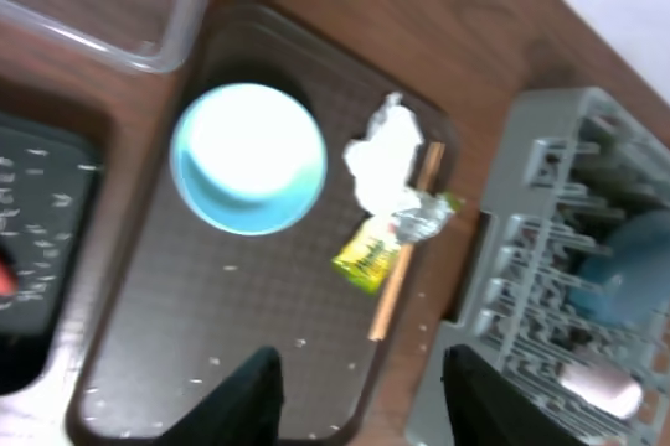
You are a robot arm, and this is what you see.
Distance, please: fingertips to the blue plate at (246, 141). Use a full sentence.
The blue plate at (246, 141) lies roughly 30.2 cm from the fingertips.

